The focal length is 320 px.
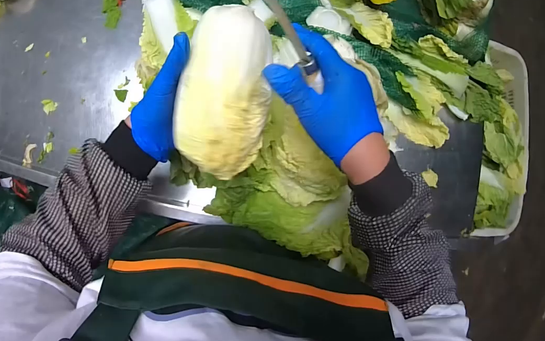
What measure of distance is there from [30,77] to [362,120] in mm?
585

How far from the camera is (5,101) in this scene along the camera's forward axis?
1.504 ft

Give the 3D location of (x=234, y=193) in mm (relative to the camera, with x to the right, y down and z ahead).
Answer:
(-55, 34, 470)

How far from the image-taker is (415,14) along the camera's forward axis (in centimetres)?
55.5

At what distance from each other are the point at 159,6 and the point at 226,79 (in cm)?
31.8

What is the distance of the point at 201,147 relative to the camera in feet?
0.932

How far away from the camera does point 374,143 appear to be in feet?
0.882

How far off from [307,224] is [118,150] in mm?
294

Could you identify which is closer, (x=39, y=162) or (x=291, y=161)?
(x=291, y=161)

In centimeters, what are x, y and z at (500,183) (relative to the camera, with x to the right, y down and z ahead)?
(65.5, 6.2, 74.2)

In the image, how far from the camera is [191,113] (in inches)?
11.01

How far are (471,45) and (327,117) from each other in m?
0.444

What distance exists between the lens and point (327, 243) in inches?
17.61

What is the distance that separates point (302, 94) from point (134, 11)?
41.6 cm

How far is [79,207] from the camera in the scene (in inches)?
10.93

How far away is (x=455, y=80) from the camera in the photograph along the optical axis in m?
0.523

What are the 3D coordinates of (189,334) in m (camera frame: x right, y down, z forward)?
(-0.047, 0.105, 0.179)

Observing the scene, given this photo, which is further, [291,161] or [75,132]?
[75,132]

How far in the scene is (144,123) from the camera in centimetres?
29.6

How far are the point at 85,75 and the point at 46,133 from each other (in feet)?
0.440
